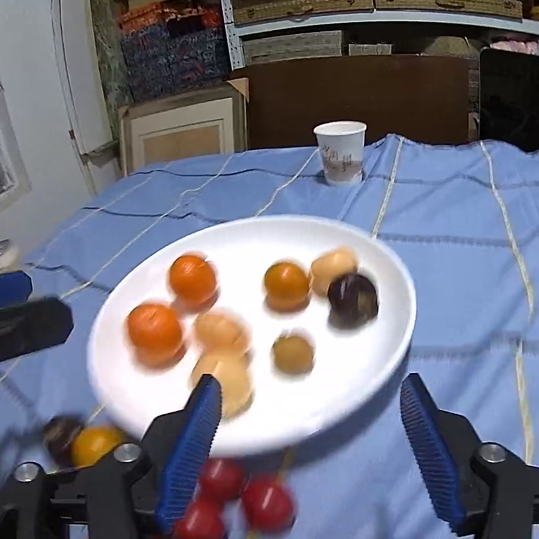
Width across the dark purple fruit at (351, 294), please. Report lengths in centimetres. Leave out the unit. 3.6
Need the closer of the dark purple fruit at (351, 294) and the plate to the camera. plate
